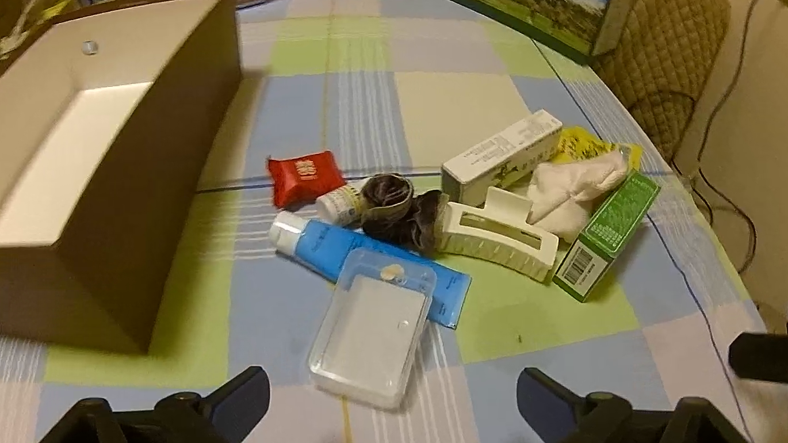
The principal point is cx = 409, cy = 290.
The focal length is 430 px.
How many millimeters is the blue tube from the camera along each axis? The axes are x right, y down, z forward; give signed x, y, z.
(-50, -16, 283)
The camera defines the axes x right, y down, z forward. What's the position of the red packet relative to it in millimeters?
(-72, -68, 319)
